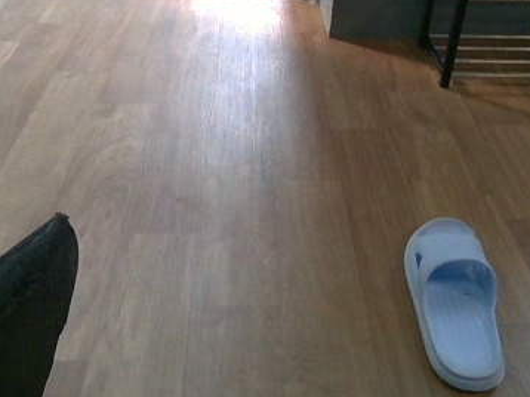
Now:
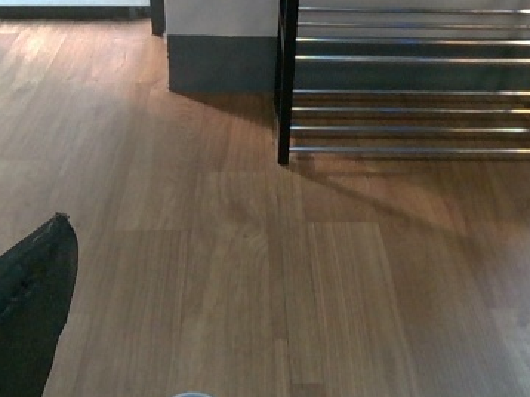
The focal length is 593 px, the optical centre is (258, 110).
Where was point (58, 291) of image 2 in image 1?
on the gripper
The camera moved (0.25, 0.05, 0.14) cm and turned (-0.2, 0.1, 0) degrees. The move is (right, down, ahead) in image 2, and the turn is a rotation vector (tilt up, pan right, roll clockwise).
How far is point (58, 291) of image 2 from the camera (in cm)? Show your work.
Match in image 1: it moves with the camera, so can't triangulate
Depth by eye ≈ 9.2 cm
